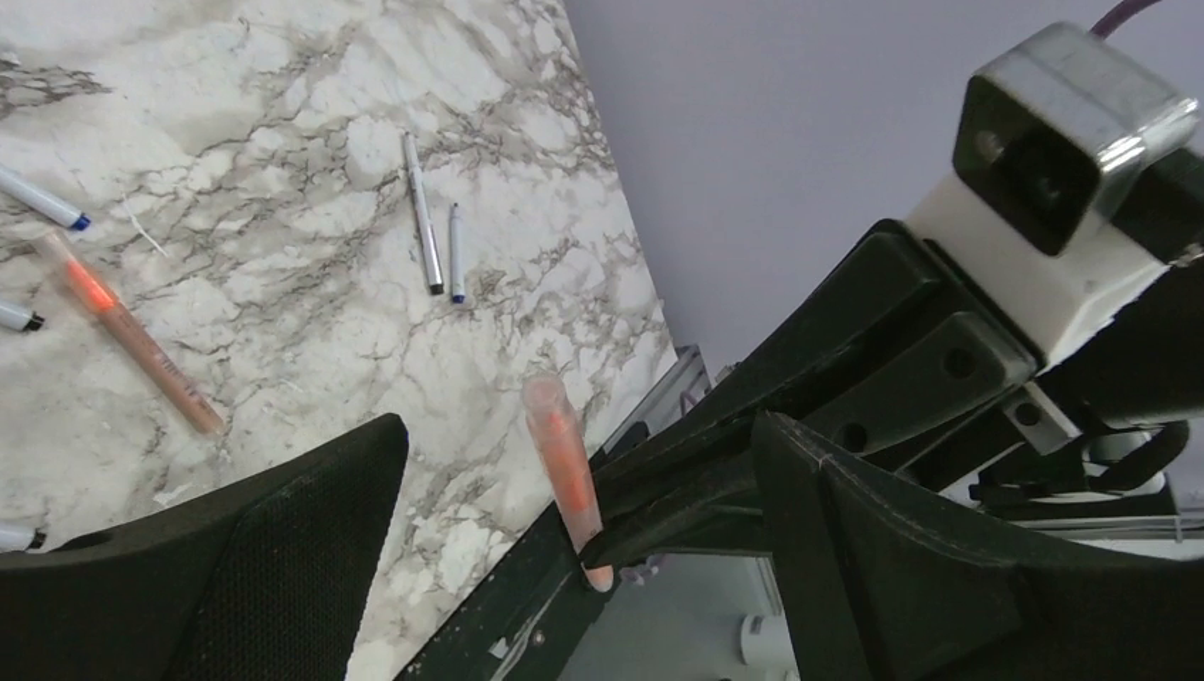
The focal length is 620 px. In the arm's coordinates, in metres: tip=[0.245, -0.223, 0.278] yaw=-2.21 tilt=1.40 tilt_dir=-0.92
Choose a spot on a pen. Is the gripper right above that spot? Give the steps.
Pen: pixel (98, 297)
Spot straight below the gripper: (99, 500)
Error right in the image: about -0.027 m
Error up in the image: about 0.090 m
Image right, in the arm's axes = (cos(yaw), sin(yaw)) = (cos(-2.21), sin(-2.21)) = (-0.597, -0.803)
Image up, in the arm's axes = (-sin(yaw), cos(yaw)) = (0.803, -0.597)
Move = error right * image right + error up * image up = -0.027 * (-0.597, -0.803) + 0.090 * (0.803, -0.597) = (0.088, -0.032) m
Goal = tip + move = (0.245, -0.223) + (0.088, -0.032) = (0.333, -0.255) m
Length of the move = sqrt(0.088^2 + (-0.032)^2) = 0.094 m
Lined up (within 0.02 m)? 0.094 >= 0.02, so no
